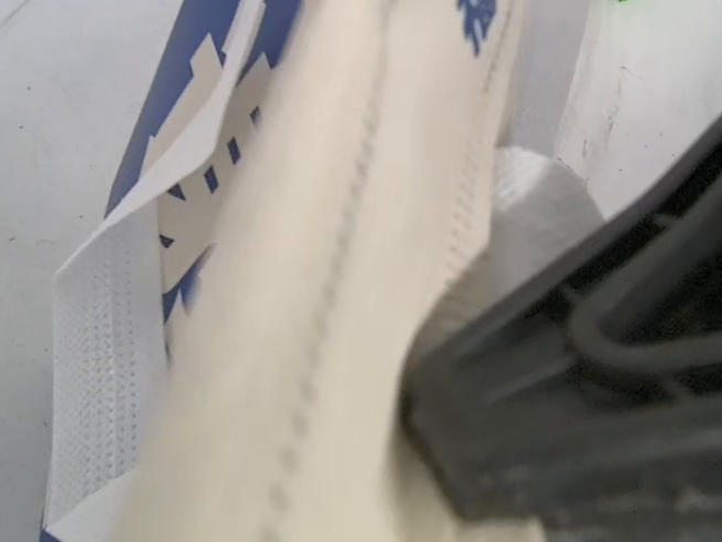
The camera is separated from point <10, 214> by 33.3 cm.
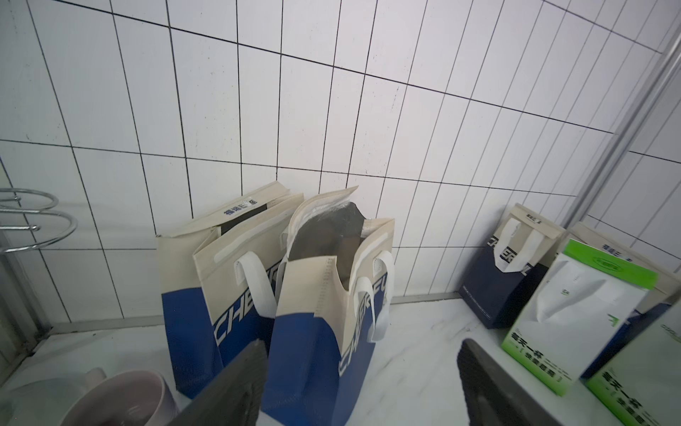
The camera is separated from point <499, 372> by 7.0 cm.
